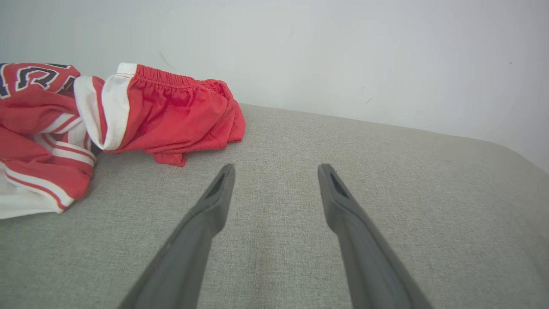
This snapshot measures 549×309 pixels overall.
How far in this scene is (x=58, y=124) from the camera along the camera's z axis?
19.3 cm

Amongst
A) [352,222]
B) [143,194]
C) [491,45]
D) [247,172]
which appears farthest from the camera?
[491,45]

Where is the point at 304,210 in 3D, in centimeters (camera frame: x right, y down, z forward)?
(3.2, 6.5, 21.7)

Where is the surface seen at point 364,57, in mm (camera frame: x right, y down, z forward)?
(236, -232, 542)

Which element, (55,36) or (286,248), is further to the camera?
(55,36)

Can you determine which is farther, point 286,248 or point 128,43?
point 128,43

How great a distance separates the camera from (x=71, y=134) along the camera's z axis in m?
0.203

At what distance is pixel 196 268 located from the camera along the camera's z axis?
0.065 meters

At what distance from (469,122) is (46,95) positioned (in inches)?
38.24

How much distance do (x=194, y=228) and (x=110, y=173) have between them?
213mm

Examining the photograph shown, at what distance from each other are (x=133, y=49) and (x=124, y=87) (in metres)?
0.408

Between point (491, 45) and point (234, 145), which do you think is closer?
point (234, 145)

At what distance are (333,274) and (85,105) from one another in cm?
27.6

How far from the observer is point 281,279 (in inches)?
6.60

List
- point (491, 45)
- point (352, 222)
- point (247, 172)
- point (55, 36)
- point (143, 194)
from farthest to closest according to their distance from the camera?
point (491, 45) → point (55, 36) → point (247, 172) → point (143, 194) → point (352, 222)

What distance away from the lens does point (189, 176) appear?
0.232 meters

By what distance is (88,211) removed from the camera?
0.605 feet

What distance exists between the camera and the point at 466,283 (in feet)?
0.608

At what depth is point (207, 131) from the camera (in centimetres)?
24.7

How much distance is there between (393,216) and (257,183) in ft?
0.502

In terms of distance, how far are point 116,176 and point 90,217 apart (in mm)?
50

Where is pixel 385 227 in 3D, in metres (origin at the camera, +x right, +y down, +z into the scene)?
(0.116, 0.083, 0.216)

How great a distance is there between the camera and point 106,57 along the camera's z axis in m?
0.515
